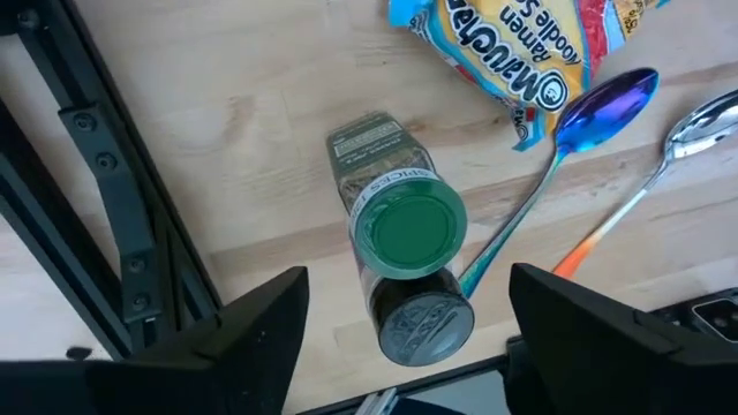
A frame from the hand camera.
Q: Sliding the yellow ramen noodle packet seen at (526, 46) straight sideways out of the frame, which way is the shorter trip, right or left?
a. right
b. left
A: a
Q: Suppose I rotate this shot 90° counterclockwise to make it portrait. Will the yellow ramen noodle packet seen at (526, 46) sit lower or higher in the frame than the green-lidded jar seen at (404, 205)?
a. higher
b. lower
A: a
